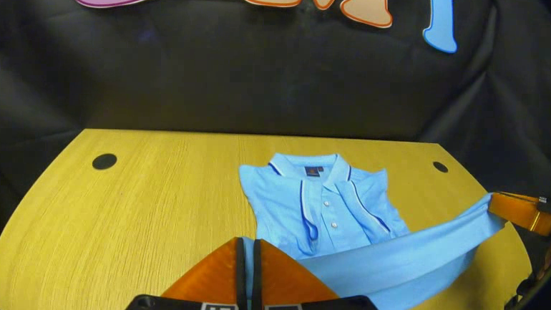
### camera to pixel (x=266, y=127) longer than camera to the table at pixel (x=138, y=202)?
yep

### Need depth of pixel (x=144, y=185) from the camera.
32.5 centimeters

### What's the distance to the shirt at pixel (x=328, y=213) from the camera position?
33.2 centimeters

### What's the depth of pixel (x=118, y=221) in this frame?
25.4 centimeters

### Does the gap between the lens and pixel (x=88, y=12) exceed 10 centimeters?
yep

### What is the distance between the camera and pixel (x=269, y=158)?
44.6 centimeters

